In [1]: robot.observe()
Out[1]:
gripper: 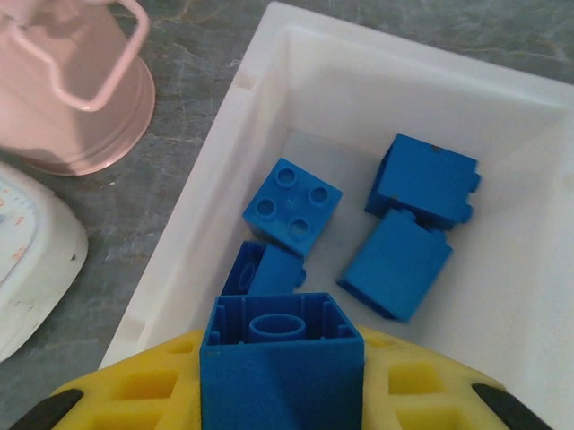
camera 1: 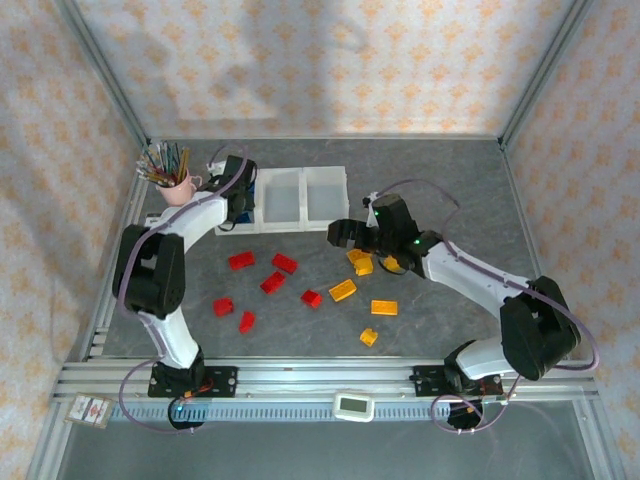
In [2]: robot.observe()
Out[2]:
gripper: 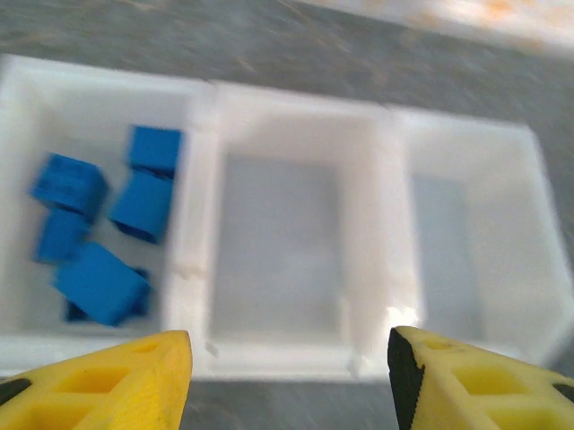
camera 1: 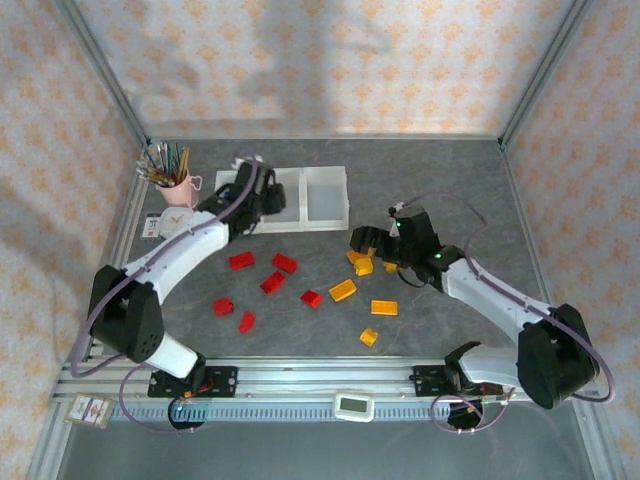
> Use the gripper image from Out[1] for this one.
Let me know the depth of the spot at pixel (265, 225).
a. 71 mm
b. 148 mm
b
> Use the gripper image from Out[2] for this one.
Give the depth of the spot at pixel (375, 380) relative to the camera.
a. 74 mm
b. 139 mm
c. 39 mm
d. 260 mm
d
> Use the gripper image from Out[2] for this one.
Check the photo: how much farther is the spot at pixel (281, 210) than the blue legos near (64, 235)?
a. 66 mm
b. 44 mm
a
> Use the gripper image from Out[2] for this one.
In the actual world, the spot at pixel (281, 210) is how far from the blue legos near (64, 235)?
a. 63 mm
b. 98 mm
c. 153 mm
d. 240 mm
c
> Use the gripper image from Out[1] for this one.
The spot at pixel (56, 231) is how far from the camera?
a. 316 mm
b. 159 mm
b
